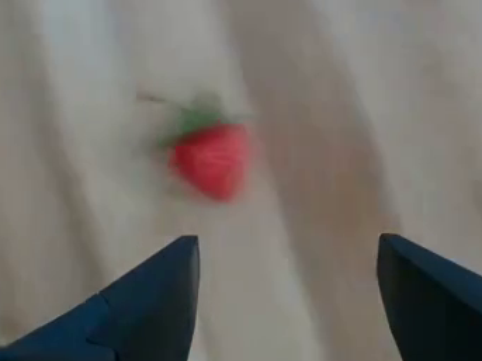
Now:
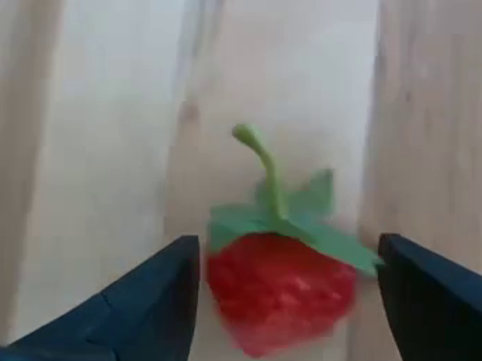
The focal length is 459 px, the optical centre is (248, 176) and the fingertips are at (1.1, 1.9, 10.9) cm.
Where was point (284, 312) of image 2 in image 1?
[224, 173]
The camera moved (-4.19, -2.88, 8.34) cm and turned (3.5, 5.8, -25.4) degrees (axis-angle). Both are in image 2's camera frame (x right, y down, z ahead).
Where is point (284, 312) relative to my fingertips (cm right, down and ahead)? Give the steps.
Match in image 1: (224, 173)
Lens distortion: small
Without the rotation = (224, 173) rotated by (-3.5, -5.8, 25.4) degrees = (176, 180)
Disparity in y = 180 - 312 = -132 px
Pixels from centre = 180 - 176 = 4 px
Depth = (focal length · move down - pixels from centre · move ahead) / disparity = (459 · (-2.88) - 4 · 8.34) / (-132) = (-1321.92 - 33.36) / (-132) = -1355.28 / (-132) = 10.3 cm
Right of the camera = (x - centre x) · depth / focal length = (284 - 248) · 10.3 / 459 = 0.8 cm
Down from the camera = (y - centre y) · depth / focal length = (312 - 176) · 10.3 / 459 = 3.1 cm
From the fingertips = (right, down, depth) - fingertips = (0.8, 3.1, 10.3) - (1.1, 1.9, 10.9) = (-0.3, 1.2, -0.6) cm
Is that point where the fingertips would close? yes
